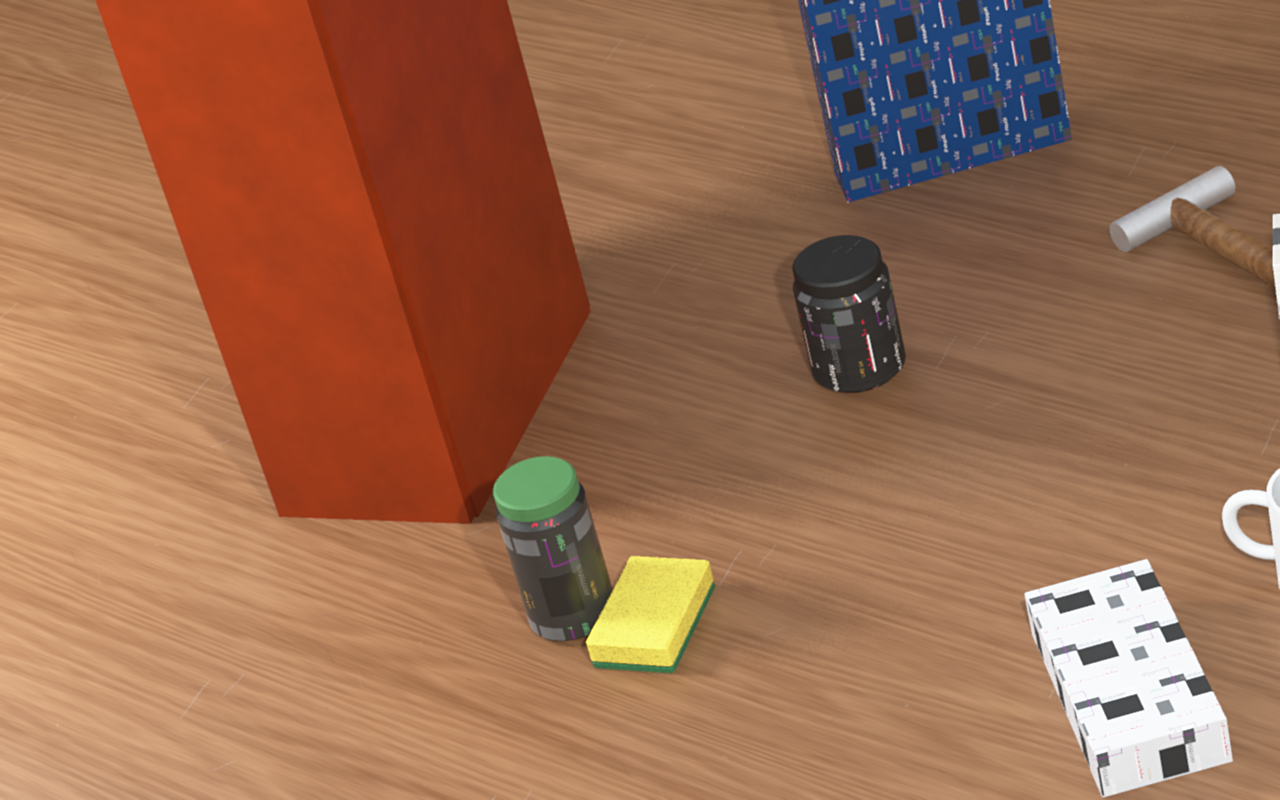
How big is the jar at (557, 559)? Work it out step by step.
Physical size ≈ 13.9 cm
Endpoints: (527, 459), (580, 637)
Size in pixels = √((580 - 527)² + (637 - 459)²) = 186 px
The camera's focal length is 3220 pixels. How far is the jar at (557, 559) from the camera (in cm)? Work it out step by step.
Depth = focal length · physical size / size in pixels = 3220 · 13.9 / 186 = 240.6 cm
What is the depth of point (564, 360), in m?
2.693
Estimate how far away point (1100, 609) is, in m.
2.230
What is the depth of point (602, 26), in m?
3.148
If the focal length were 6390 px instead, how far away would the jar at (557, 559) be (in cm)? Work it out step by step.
Depth = focal length · physical size / size in pixels = 6390 · 13.9 / 186 = 477.5 cm
